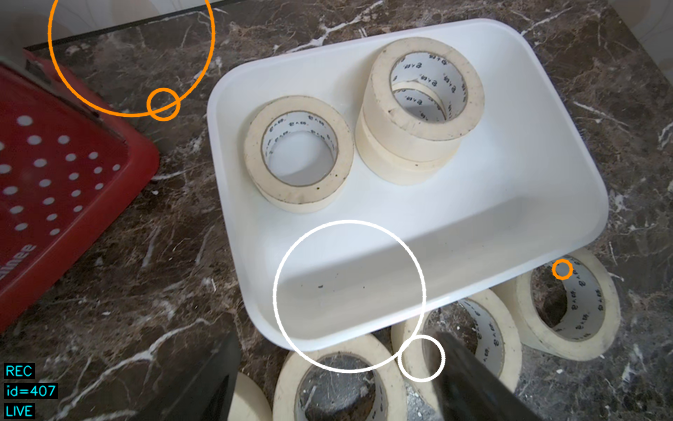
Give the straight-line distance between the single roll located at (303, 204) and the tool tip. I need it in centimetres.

15.3 cm

